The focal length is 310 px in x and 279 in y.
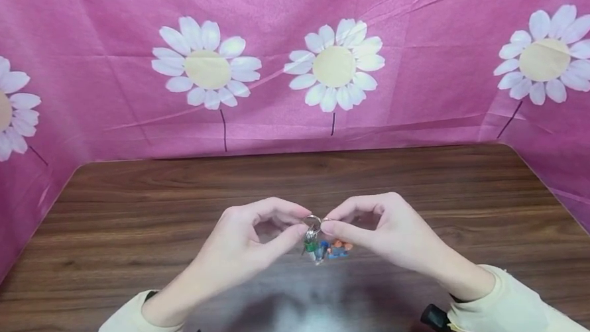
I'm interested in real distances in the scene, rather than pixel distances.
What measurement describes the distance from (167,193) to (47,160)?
230 millimetres

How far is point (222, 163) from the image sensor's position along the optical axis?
69.3 cm

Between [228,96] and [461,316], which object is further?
[228,96]

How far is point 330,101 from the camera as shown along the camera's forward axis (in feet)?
1.977

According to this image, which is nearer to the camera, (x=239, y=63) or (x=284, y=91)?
(x=239, y=63)

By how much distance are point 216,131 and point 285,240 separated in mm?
400

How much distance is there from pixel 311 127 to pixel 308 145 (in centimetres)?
5.2

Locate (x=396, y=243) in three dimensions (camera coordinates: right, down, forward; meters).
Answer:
(0.100, 0.084, 0.302)

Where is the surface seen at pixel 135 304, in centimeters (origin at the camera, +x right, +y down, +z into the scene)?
(-15.7, 15.0, 30.5)

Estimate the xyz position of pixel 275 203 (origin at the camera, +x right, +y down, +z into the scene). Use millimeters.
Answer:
(-21, 45, 328)

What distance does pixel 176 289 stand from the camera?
29.6 cm

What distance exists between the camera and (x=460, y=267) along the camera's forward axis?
301 mm

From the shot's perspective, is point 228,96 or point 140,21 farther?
point 228,96

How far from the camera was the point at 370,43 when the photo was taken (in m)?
0.529

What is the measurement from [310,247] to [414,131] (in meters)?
0.430

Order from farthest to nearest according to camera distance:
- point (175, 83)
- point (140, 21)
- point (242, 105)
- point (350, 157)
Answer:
point (350, 157)
point (242, 105)
point (175, 83)
point (140, 21)

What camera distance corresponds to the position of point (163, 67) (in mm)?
524

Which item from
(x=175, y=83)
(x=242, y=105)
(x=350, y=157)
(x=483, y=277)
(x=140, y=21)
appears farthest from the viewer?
(x=350, y=157)

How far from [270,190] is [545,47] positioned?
1.897 feet

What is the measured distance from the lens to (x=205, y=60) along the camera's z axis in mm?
514

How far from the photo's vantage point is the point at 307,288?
0.481 metres

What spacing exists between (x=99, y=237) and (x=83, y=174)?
198mm

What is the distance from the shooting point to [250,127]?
0.643 metres
